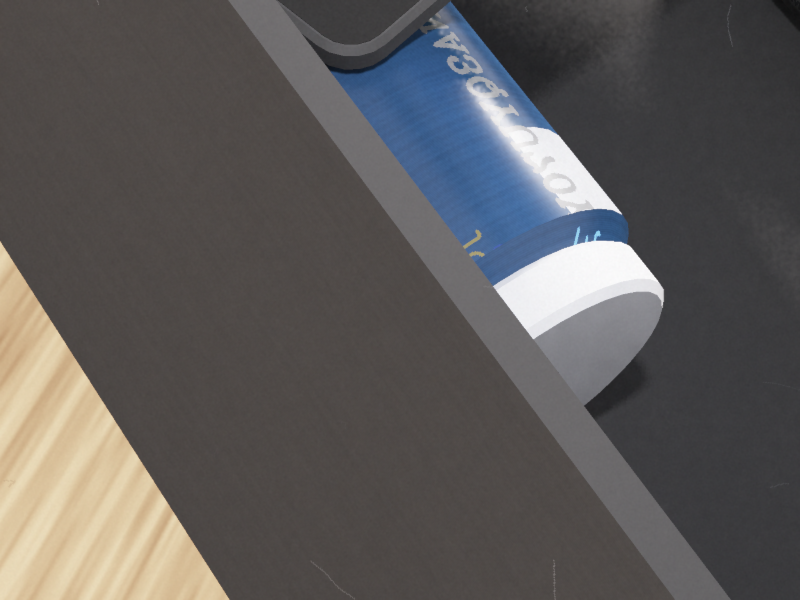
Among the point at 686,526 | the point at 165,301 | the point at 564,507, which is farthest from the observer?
the point at 686,526

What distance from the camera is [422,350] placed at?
0.34 metres

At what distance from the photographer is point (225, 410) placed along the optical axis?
1.292 ft

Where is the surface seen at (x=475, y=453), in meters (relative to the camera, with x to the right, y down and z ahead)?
(0.013, 0.027, 0.332)

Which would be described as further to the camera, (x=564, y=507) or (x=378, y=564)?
(x=378, y=564)

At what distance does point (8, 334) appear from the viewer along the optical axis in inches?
17.19

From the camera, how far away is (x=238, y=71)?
356mm

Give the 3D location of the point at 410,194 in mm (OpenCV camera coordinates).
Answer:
(2, -19, 338)

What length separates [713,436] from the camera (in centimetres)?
49.6

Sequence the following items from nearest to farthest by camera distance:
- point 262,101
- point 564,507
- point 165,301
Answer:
point 564,507
point 262,101
point 165,301

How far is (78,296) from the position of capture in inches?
16.92

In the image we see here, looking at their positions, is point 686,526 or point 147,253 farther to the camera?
point 686,526

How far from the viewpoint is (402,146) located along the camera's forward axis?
0.41 metres

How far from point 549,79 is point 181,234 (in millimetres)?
204

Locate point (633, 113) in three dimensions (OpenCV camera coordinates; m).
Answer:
(0.071, -0.057, 0.568)

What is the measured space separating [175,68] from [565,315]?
0.10 meters

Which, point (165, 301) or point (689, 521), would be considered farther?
point (689, 521)

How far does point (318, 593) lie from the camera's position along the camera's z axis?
38.5cm

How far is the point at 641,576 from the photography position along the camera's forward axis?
0.31 metres

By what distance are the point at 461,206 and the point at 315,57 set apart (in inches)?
2.53

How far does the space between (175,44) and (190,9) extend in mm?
10

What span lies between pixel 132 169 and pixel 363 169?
3.03 inches

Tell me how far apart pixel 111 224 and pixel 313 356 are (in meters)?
0.07
